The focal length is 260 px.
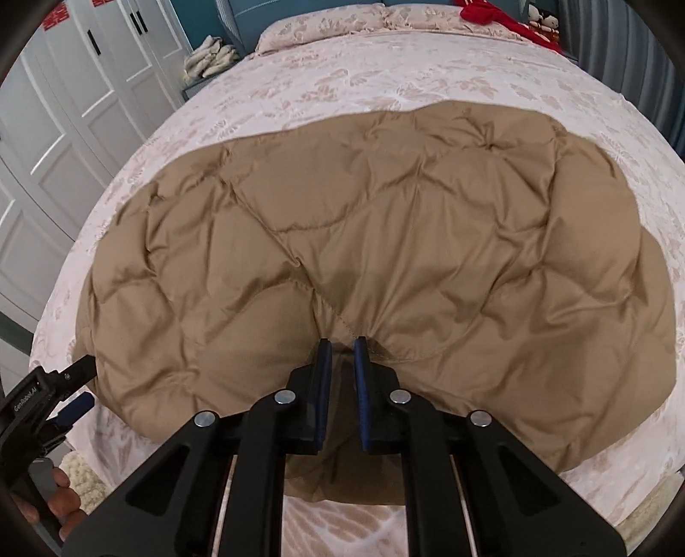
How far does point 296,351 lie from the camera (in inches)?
4.42

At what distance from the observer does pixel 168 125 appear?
0.573m

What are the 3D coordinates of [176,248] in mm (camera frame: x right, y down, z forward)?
(-112, -20, 153)

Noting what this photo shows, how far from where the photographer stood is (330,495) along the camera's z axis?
0.086 meters

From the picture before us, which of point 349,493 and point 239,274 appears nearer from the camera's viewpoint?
point 349,493

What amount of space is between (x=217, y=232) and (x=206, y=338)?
65 mm

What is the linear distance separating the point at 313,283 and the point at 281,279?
1.8cm

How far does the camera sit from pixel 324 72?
47.9 centimetres

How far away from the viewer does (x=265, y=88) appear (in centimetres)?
50.0

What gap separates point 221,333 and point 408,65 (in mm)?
610

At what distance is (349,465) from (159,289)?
0.498ft

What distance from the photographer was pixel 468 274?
0.111 metres

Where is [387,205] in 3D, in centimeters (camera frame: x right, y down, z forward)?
(2.2, -3.6, 12.8)

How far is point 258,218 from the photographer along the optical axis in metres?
0.148

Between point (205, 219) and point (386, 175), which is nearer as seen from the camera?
point (386, 175)

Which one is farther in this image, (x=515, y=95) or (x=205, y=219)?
(x=515, y=95)

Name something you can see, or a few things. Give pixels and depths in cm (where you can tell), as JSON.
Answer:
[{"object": "bed", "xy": [299, 86], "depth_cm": 45.0}, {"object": "tan quilted coat", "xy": [385, 223], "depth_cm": 12.4}, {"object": "red cloth", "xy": [513, 21]}]

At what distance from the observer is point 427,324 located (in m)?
0.111
